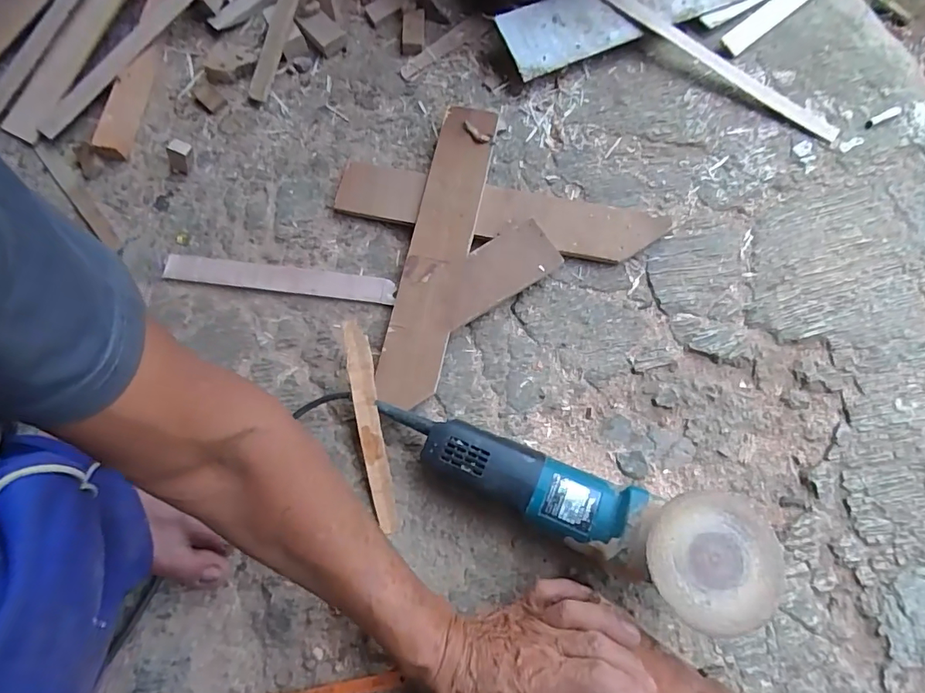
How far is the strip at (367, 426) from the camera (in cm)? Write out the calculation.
Endpoints: (353, 319), (387, 533)
Actual size ≈ 20.5 cm
Apparent size = √((387 − 353)² + (533 − 319)²) = 217 px
Focal length ≈ 480 px
Depth = focal length × actual size / apparent size = 480 × 20.5 / 217 = 45.3 cm
